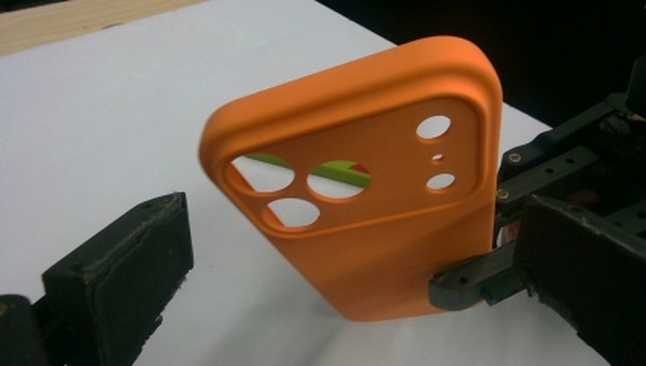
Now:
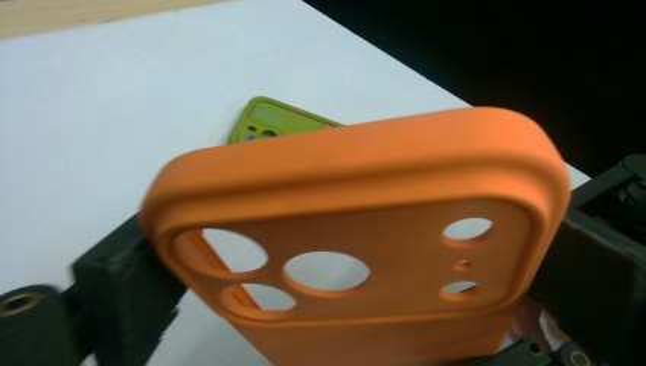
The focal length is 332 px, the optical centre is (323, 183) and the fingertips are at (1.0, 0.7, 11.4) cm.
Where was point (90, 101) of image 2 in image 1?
[102, 107]
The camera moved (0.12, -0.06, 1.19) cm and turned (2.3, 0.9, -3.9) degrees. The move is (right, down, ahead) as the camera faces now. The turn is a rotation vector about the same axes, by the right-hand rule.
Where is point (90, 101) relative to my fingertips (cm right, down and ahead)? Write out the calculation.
Same point in image 1: (102, 107)
Lens distortion: small
Without the rotation = (102, 107) rotated by (-2.3, -0.9, 3.9) degrees = (102, 105)
Parallax in x = 102 - 90 = 12 px
Pixels from centre = 102 - 323 = -221 px
Depth = (focal length * move right - pixels from centre * move ahead) / parallax = (332 * 0.12 - (-221) * 1.19) / 12 = (39.84 - (-262.99)) / 12 = 302.83 / 12 = 25.2 cm
Right of the camera ~ -17.9 cm
Down from the camera ~ -6.3 cm
Offset = (right, down, depth) - fingertips = (-17.9, -6.3, 25.2) - (1.0, 0.7, 11.4) = (-18.9, -7.0, 13.8) cm
Between the fingers? no
